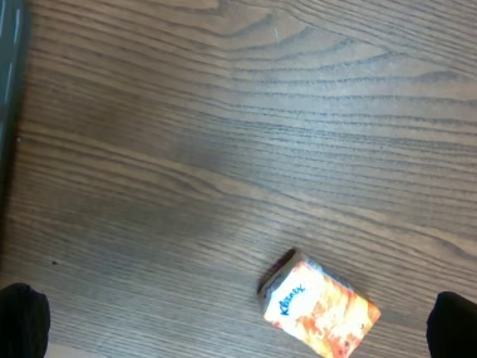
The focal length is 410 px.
From this photo, how wide is the orange box at <314, 307>? The orange box at <314, 307> measures 52 millimeters across.
What is the length of the orange box at <314, 307> at its widest or tallest, whichever is longer? The real-world length of the orange box at <314, 307> comes to approximately 81 millimeters.
Quick one: depth of the orange box at <314, 307>? The camera depth at the orange box at <314, 307> is 294 millimeters.
